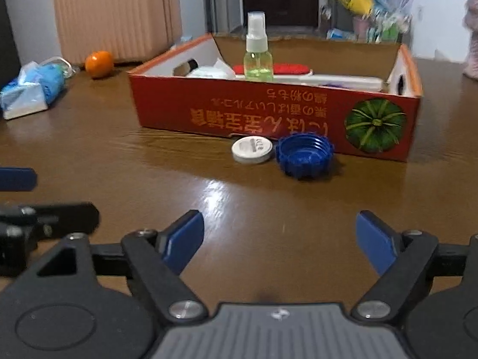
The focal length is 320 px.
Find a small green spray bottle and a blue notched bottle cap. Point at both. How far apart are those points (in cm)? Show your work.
Small green spray bottle: at (257, 62), depth ~ 34.0 cm
Blue notched bottle cap: at (302, 155), depth ~ 30.9 cm
Gap across the image ~ 11.0 cm
Depth gap = 34.0 - 30.9 = 3.1 cm
Distance = sqrt(gap across the image**2 + depth gap**2) = sqrt(11.0**2 + 3.1**2) = 11.4 cm
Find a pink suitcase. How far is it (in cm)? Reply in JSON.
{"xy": [121, 5], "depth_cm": 58.3}
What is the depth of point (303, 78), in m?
0.466
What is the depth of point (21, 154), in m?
0.339
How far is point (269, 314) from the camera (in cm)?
5.5
